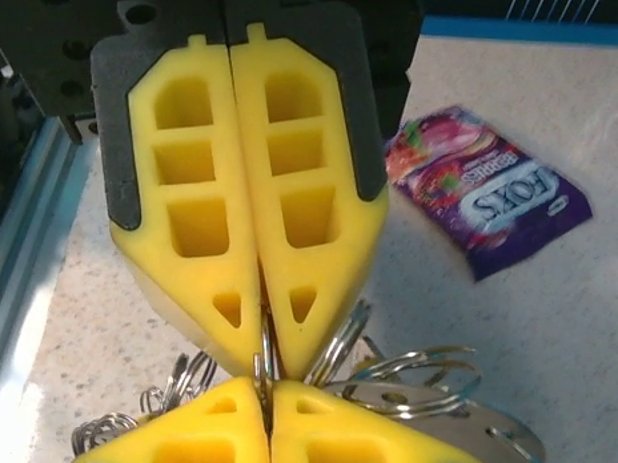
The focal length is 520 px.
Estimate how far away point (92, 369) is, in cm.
31.2
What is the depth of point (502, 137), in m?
0.437
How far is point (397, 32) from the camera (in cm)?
13.6
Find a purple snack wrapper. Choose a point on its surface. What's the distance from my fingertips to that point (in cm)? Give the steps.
Where the fingertips would meet: pixel (270, 407), depth ≈ 9.3 cm
Purple snack wrapper: pixel (502, 202), depth ≈ 39.3 cm
Forward = object depth − fingertip depth = 39.3 − 9.3 = 30.0 cm
Right of the fingertips ≈ 18.0 cm
Down from the fingertips ≈ -4.3 cm
Distance = √(forward² + right² + down²) = √(30.0² + 18.0² + (-4.3)²) = 35.2 cm
